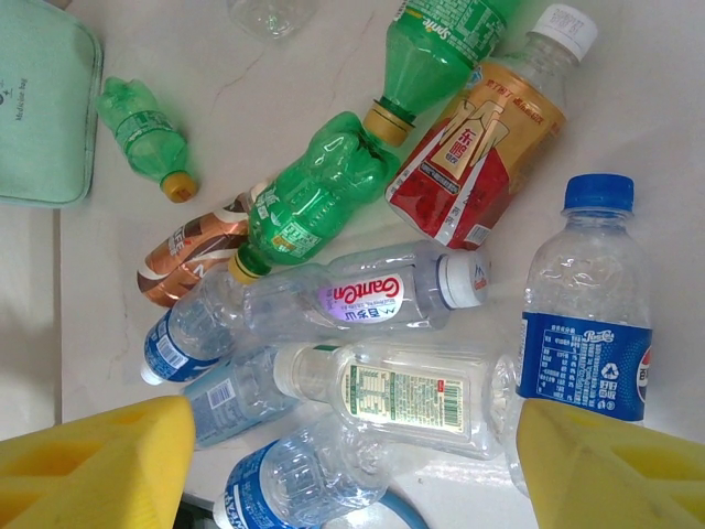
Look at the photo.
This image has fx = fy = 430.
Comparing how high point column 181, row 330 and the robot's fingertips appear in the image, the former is higher.
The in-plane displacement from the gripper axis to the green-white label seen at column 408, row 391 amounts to 0.029 meters right and 0.095 meters down.
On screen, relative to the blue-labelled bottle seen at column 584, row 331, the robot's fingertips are lower.
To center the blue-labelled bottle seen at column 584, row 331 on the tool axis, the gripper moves 0.100 meters right and 0.038 meters down.
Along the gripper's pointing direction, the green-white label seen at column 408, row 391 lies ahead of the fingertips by 0.110 meters.
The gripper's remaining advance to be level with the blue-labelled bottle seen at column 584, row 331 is 0.087 meters.
